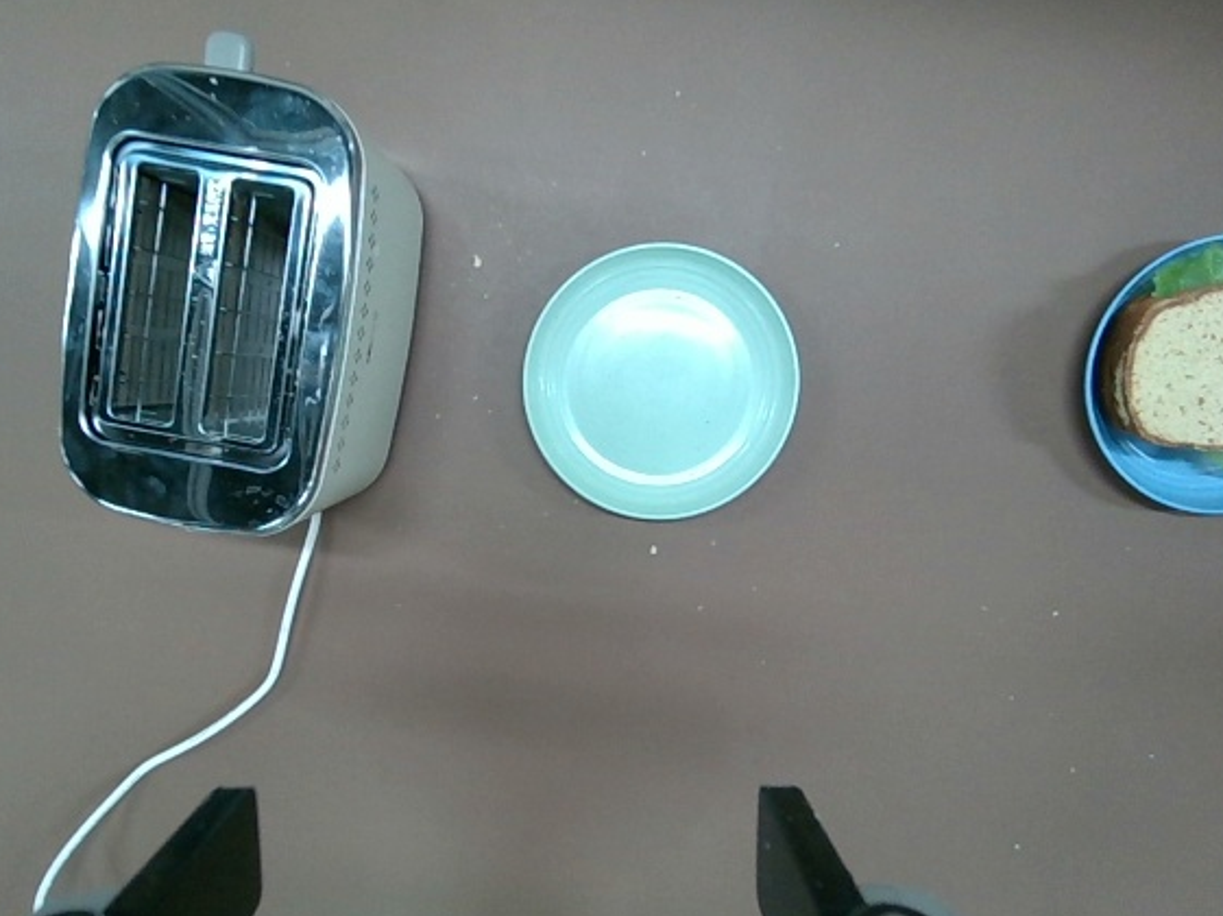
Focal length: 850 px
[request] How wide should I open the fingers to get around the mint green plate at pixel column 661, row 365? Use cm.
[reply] 19.8 cm
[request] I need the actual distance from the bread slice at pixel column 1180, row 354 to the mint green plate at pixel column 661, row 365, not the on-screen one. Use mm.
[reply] 347 mm
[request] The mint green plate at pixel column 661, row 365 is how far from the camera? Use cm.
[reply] 62.5 cm
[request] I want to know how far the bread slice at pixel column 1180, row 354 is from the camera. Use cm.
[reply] 56.0 cm
